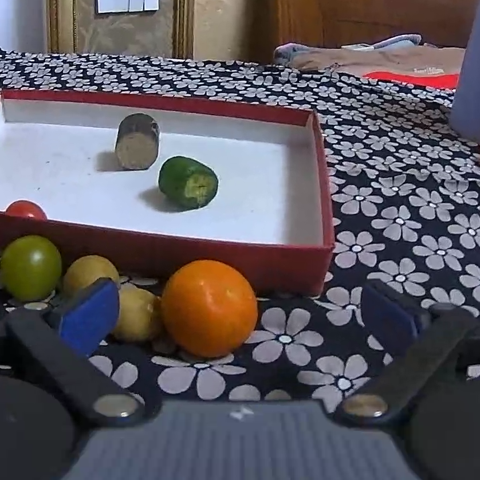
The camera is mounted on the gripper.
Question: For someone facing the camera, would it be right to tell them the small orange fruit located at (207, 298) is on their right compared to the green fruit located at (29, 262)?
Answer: no

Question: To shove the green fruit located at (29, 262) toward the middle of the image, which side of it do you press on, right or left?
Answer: left

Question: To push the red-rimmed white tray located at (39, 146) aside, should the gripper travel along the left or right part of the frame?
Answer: left

